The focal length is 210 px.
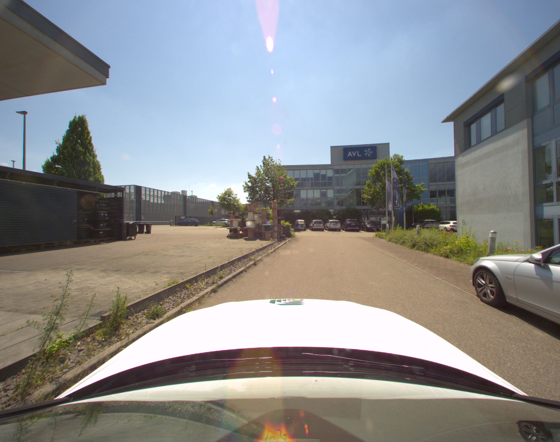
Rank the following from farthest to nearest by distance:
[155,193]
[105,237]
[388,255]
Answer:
[155,193] > [105,237] > [388,255]

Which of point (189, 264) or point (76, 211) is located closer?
point (189, 264)

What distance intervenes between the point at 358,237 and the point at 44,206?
1997 cm

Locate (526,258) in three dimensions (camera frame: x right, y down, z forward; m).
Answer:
(3.44, 0.54, 2.97)

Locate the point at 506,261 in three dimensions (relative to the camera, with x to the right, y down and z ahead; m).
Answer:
(3.57, 0.66, 3.36)

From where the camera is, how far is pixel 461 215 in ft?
49.2

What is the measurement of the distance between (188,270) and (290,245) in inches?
307

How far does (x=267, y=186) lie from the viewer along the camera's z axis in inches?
1072

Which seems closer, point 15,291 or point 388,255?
point 15,291

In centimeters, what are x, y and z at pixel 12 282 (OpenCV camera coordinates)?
(-608, 138, 470)

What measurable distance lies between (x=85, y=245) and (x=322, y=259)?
44.2 feet

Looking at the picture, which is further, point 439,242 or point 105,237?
point 105,237

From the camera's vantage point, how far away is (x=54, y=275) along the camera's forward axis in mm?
5415

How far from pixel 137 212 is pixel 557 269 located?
58.0 m

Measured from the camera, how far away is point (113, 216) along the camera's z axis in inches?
559

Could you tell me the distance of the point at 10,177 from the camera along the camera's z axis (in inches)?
355

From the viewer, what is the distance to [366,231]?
26.4 m

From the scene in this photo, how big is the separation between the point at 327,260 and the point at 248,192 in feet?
78.0

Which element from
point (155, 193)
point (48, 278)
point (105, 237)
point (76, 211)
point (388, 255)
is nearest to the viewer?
point (48, 278)

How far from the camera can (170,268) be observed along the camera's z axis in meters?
6.09

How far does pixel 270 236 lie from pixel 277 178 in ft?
45.6

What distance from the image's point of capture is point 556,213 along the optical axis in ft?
28.8

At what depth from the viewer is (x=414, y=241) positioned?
10778 millimetres
